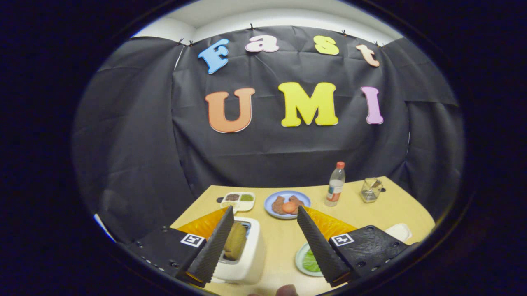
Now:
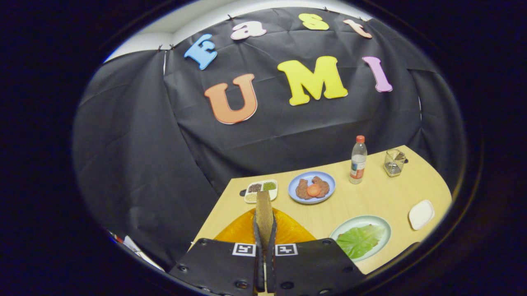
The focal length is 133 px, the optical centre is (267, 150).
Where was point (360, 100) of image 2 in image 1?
[349, 129]
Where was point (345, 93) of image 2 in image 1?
[335, 121]
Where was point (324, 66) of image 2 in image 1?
[322, 92]
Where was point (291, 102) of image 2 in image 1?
[283, 123]
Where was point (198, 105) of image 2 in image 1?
[196, 107]
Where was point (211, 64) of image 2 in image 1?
[220, 70]
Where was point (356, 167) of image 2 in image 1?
[332, 190]
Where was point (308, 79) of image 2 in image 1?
[304, 104]
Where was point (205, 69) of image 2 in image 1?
[212, 74]
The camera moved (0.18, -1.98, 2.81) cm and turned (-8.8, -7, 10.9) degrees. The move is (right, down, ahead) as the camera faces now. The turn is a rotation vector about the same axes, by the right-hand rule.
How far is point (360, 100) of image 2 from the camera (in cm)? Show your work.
Match in image 1: (349, 129)
Lens distortion: too large to triangulate
Estimated depth ≈ 61.2 cm
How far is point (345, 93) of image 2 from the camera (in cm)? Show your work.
Match in image 1: (335, 121)
Lens distortion: too large to triangulate
Estimated depth ≈ 62.5 cm
